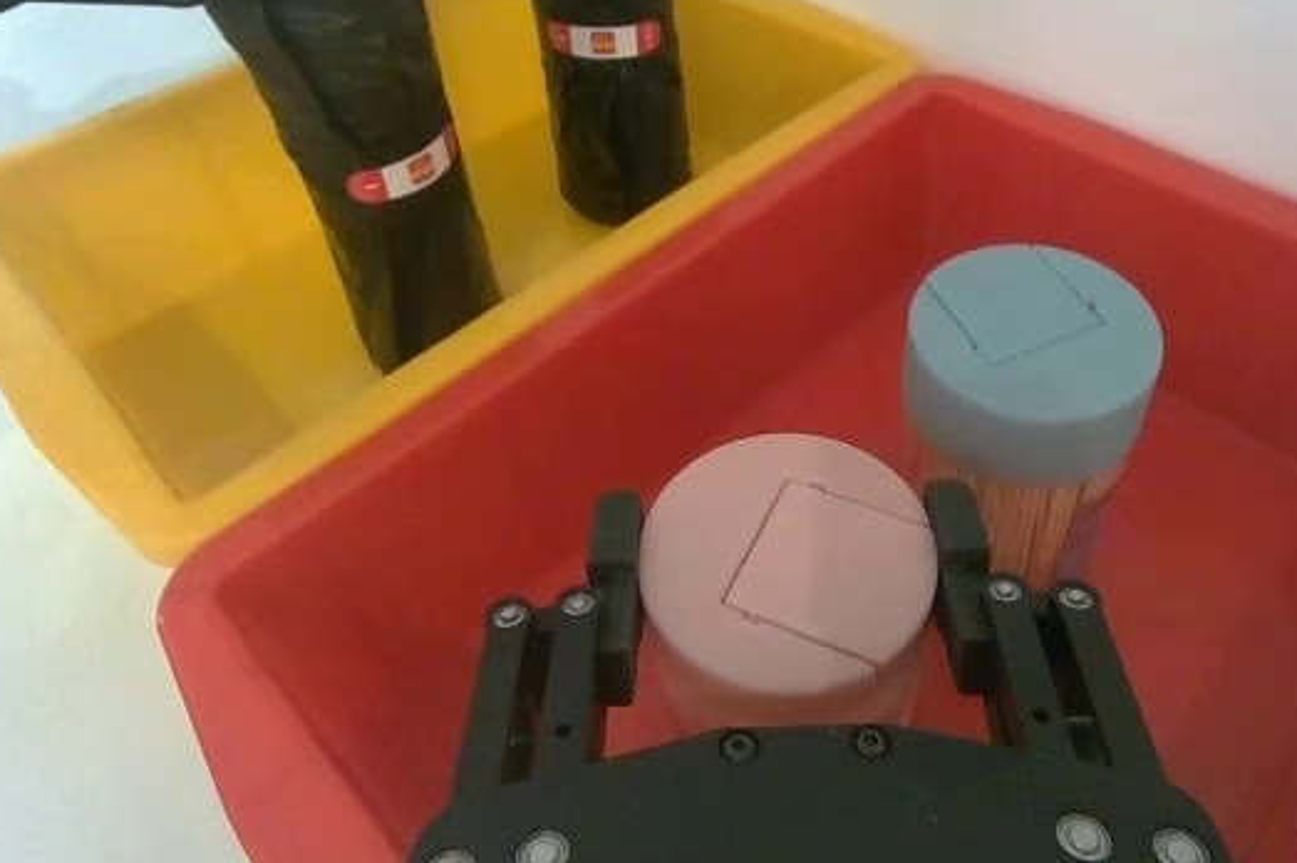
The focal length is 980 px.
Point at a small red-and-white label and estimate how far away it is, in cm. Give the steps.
Position in the image: (400, 179)
Edge pixels: (355, 199), (457, 144)
Apparent span = sqrt((457 - 355)^2 + (199 - 144)^2) = 116 px
True span: about 3.1 cm
Depth = focal length * true span / apparent span = 980 * 3.1 / 116 = 26.2 cm
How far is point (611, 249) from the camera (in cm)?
23.3
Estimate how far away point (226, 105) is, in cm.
31.1
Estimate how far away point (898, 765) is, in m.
0.110
